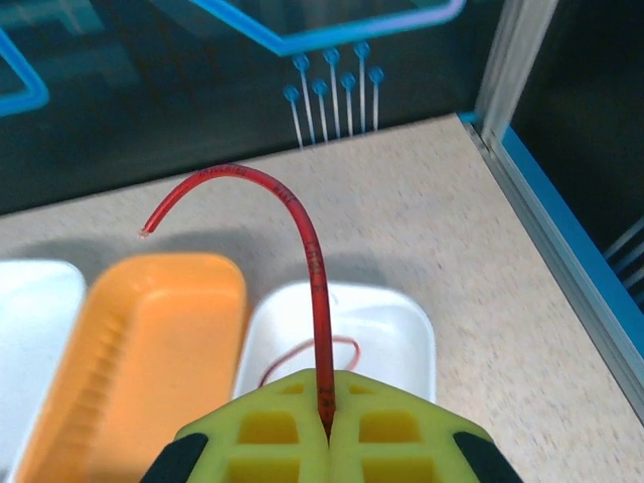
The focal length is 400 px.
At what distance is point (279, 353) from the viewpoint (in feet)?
1.319

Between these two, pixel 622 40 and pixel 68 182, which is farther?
pixel 68 182

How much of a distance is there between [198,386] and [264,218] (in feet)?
0.693

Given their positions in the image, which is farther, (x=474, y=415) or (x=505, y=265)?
(x=505, y=265)

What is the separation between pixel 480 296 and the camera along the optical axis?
419 mm

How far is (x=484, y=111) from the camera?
554mm

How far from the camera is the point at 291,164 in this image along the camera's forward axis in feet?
1.784

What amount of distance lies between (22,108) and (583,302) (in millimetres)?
643

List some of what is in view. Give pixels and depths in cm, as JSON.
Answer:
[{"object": "white tray", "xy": [397, 322], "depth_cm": 38.3}]

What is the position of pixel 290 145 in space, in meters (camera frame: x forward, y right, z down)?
(0.559, -0.047, -0.142)

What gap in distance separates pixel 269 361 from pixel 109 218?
0.306 m

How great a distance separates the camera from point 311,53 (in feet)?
1.485

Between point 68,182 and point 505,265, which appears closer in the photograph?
point 505,265

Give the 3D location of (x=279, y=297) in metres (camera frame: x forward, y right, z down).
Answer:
(0.380, -0.043, 0.050)

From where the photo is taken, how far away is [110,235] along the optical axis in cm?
50.8

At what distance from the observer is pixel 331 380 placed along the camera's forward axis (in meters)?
0.073

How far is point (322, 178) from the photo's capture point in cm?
52.6

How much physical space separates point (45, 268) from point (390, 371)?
382mm
